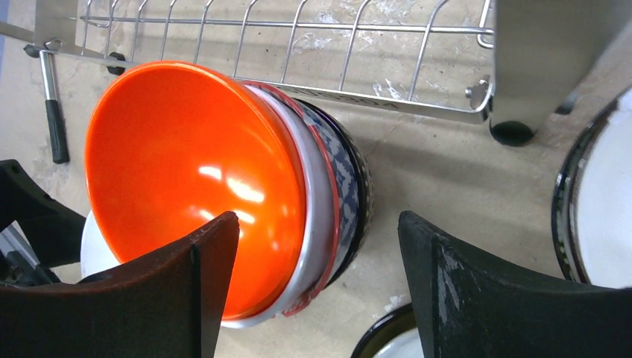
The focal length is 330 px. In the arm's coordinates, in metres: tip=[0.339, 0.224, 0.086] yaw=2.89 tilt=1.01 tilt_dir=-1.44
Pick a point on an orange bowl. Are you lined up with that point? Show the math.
Orange bowl: pixel (191, 154)
Spot straight below the gripper: (376, 207)
Gap right in the picture ~ -0.057 m
Gap up in the picture ~ 0.030 m
Picture right, in the arm's axes = (cos(yaw), sin(yaw)) = (cos(2.89), sin(2.89)) = (-0.969, 0.249)
Picture up, in the arm's axes = (-sin(yaw), cos(yaw)) = (-0.249, -0.969)
Move = gap right * picture right + gap up * picture up = -0.057 * (-0.969, 0.249) + 0.030 * (-0.249, -0.969) = (0.048, -0.043) m
New position = tip + move = (0.339, 0.224) + (0.048, -0.043) = (0.387, 0.181) m
Length of the move = sqrt(0.048**2 + (-0.043)**2) = 0.064 m
Lined up (within 0.02 m)? 0.064 >= 0.02, so no
